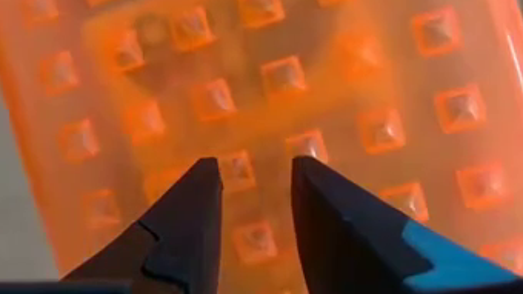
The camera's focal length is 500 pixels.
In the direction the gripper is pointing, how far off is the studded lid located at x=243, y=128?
Still 1.5 centimeters.

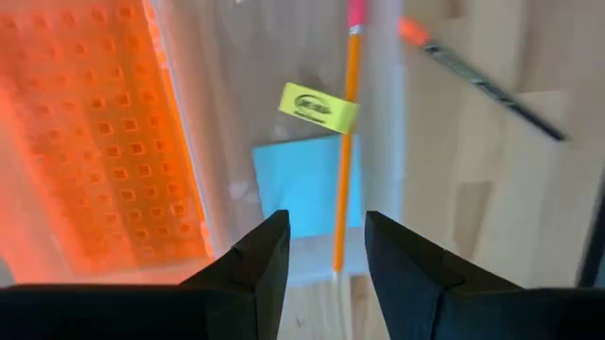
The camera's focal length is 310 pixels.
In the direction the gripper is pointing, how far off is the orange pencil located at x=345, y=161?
Still 11.1 centimeters.

